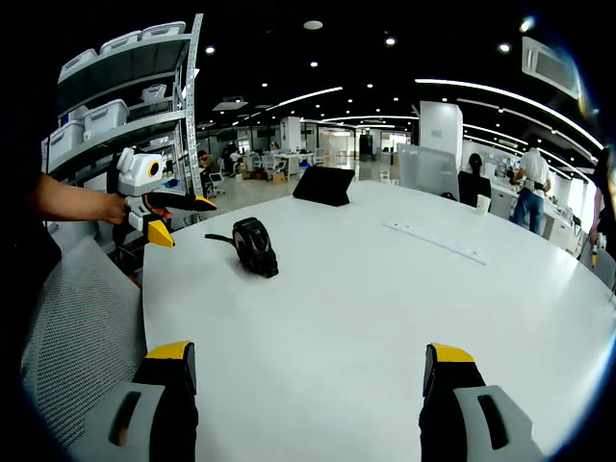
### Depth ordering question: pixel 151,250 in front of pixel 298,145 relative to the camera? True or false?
true

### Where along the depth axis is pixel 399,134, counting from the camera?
4.67 meters

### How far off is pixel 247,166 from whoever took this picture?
5.15 meters

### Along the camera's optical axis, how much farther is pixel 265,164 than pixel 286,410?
4.57 meters

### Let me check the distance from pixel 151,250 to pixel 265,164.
4.80 meters

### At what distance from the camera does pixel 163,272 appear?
0.36 meters

